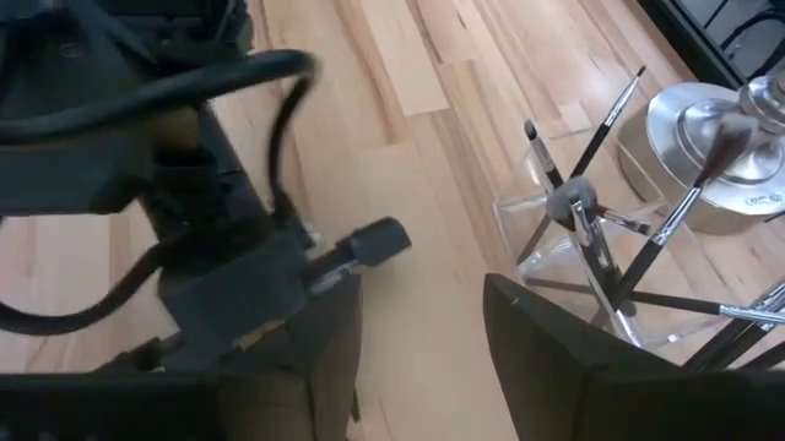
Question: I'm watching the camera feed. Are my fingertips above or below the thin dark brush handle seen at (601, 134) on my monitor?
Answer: In the image, the fingertips are below the thin dark brush handle seen at (601, 134).

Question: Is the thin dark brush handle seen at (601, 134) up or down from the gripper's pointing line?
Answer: Move the gripper up.

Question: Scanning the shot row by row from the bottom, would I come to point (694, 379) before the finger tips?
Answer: Yes.

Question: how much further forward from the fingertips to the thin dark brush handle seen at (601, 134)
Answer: About 5.8 inches along the axis.

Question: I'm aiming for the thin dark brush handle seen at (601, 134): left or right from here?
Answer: Hmm, right.

